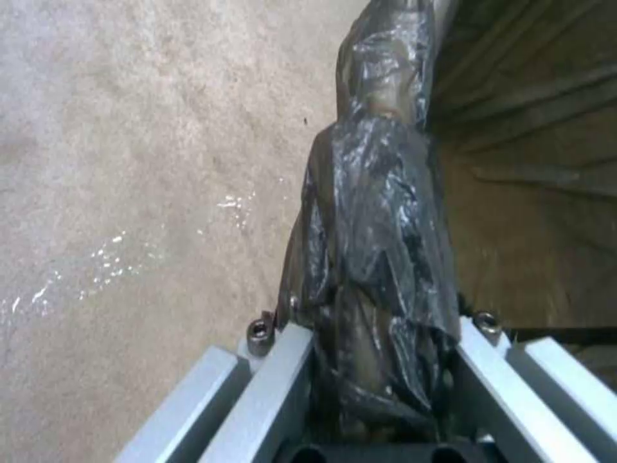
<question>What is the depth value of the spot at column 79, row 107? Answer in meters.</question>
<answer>0.387</answer>
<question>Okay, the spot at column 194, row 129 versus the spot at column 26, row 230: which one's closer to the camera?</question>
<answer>spot at column 26, row 230</answer>
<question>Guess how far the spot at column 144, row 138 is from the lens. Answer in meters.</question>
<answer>0.411</answer>
